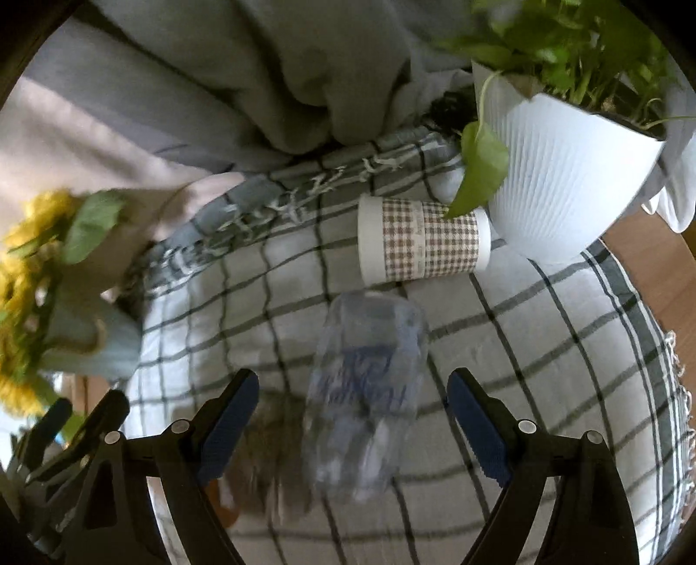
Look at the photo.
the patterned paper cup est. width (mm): 54
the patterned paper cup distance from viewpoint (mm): 170
